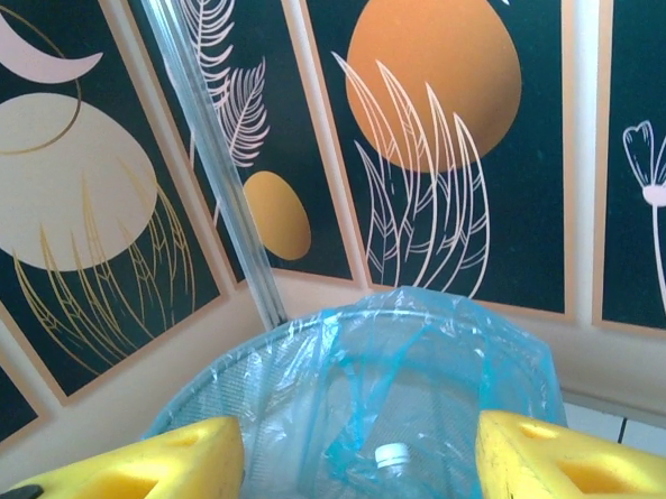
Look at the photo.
lateral gap from the fingertips to the bag at pixel (437,336):
Right 66 mm
the bag at pixel (437,336) forward offset from fingertips along the tool axis:
212 mm
